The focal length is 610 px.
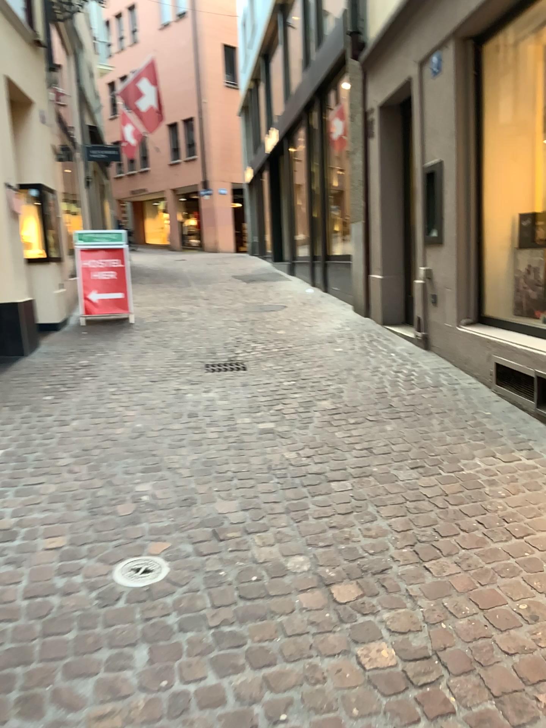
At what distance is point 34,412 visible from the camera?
4.18 m

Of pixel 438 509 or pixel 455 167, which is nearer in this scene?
pixel 438 509

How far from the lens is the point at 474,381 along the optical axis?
4578mm

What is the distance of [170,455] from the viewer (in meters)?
3.41

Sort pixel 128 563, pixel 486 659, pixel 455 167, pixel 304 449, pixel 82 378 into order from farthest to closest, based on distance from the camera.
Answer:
pixel 82 378 → pixel 455 167 → pixel 304 449 → pixel 128 563 → pixel 486 659

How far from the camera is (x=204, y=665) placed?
179cm

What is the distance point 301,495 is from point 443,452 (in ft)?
2.88

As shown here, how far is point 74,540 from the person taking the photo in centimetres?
250

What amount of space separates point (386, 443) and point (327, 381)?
4.34 ft

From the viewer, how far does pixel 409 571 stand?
223cm

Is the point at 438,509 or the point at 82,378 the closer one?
the point at 438,509

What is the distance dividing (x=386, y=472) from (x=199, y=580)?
1.23m

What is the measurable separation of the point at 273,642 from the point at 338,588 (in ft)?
1.18

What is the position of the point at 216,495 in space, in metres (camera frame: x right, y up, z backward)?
(-0.27, -0.67, -2.91)

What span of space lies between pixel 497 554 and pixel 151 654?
4.28 ft

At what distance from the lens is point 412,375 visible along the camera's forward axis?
4.80 metres

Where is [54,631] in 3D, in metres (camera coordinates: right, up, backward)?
(-0.70, -0.88, -1.94)

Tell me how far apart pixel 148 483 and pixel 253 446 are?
27.6 inches

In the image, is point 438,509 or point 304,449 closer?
point 438,509

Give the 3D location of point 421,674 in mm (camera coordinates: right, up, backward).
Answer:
(430, -917, -1755)

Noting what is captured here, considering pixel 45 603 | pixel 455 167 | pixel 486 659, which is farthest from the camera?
pixel 455 167

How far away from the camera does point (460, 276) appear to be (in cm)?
471

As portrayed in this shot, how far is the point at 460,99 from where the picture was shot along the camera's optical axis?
177 inches
